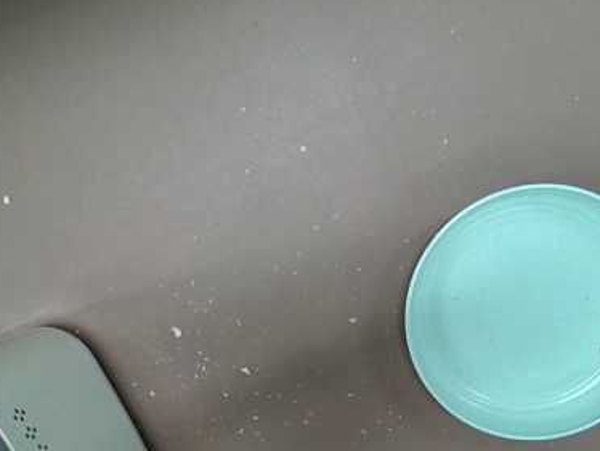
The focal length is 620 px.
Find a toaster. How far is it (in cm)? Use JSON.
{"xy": [20, 422], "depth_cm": 37.6}
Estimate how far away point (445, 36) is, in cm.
46.5
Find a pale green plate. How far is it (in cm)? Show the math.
Location: (539, 294)
Opposite edges: (539, 185), (539, 438)
Span in the image = 438 - 185 = 253 px
Physical span: about 19.9 cm
Depth = focal length * physical span / span in the image = 620 * 19.9 / 253 = 48.8 cm
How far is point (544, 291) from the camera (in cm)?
48.3
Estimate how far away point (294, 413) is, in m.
0.518
